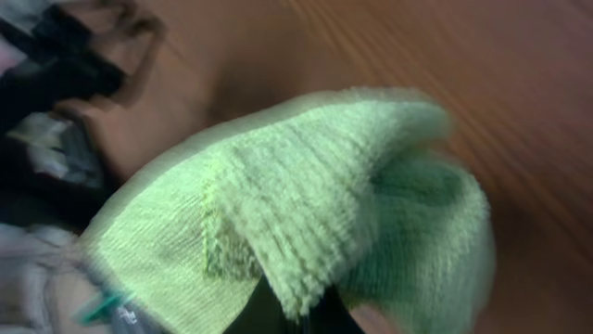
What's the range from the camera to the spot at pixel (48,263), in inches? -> approximately 15.4 inches
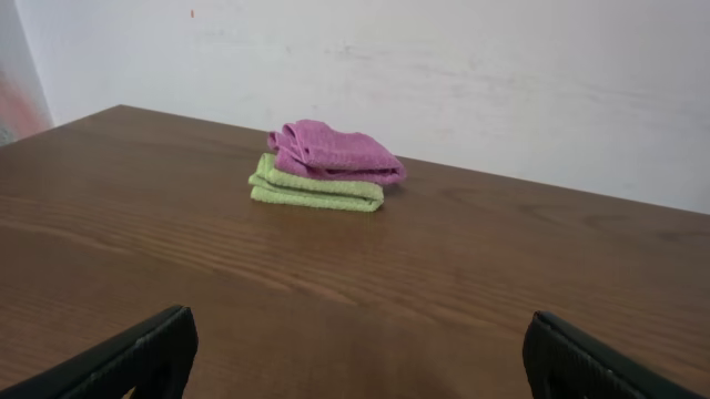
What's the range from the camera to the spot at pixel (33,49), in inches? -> approximately 27.2 inches
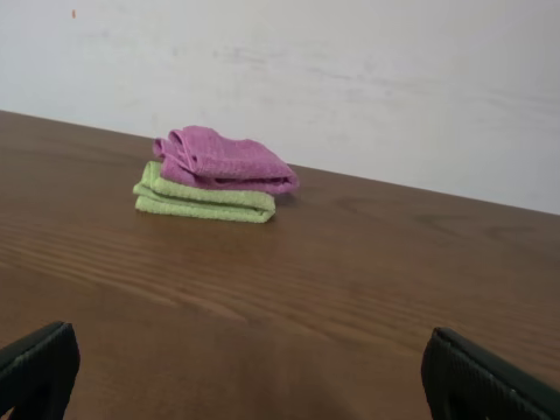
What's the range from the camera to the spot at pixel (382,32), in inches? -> approximately 22.0 inches
